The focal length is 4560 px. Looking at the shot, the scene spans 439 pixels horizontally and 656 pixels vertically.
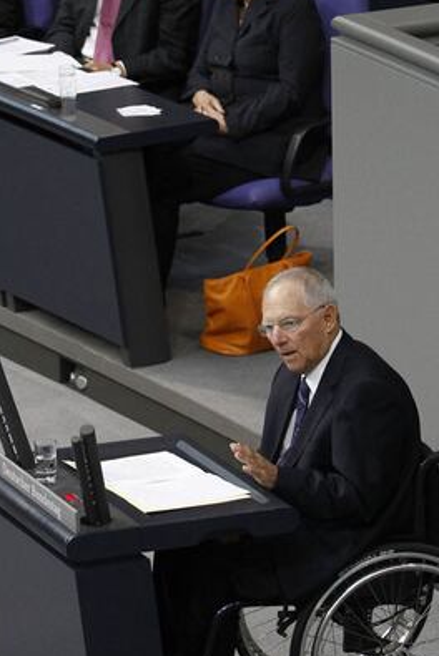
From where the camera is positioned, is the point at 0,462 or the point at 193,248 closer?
the point at 0,462

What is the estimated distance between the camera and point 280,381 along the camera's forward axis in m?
10.1

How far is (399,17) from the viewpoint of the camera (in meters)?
11.8

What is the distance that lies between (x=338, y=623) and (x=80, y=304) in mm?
4292

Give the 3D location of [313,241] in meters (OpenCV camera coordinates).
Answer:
(0.33, -0.30, 15.89)

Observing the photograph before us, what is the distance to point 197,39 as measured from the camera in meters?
15.2

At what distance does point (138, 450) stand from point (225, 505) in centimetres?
75

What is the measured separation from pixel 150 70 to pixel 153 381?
177 cm

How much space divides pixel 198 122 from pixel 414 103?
2.43 meters

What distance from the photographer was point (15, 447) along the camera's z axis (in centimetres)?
956

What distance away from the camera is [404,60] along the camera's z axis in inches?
444

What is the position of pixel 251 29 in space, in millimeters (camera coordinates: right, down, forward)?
(102, -939, 14296)

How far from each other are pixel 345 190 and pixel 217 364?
2.02m

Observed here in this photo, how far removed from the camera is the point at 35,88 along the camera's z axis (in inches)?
556

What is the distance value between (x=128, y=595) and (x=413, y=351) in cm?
251

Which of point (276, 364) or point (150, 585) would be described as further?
point (276, 364)

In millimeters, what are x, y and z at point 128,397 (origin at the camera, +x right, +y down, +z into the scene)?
(-278, 214, 13959)

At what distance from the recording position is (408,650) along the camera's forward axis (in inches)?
396

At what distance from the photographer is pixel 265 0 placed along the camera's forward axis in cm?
1425

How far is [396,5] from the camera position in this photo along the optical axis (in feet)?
52.2

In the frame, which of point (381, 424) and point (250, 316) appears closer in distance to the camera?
point (381, 424)
